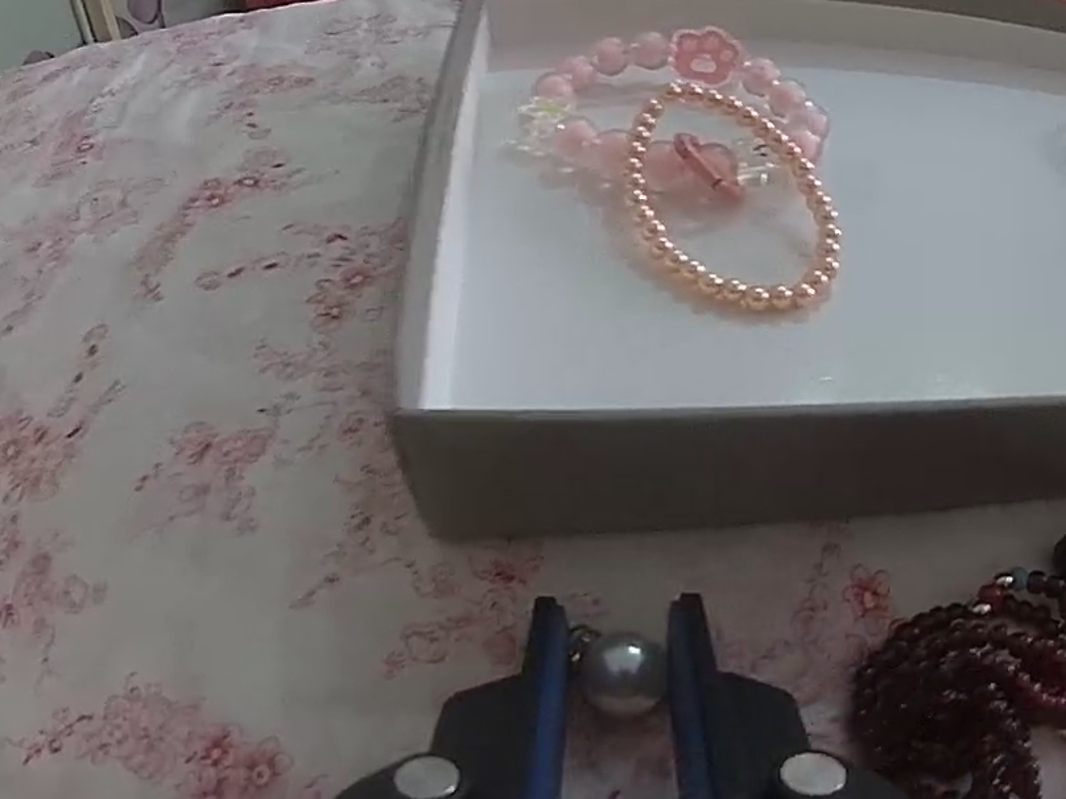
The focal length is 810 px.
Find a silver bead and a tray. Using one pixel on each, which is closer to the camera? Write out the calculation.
Silver bead: pixel (624, 669), depth: about 11.7 cm
Tray: pixel (1005, 342), depth: about 17.2 cm
Comparison: 11.7 < 17.2
Answer: silver bead
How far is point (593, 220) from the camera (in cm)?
19.5
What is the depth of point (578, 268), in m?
0.184
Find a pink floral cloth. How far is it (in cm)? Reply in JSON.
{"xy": [1, 538], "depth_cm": 13.5}
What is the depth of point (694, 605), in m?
0.113
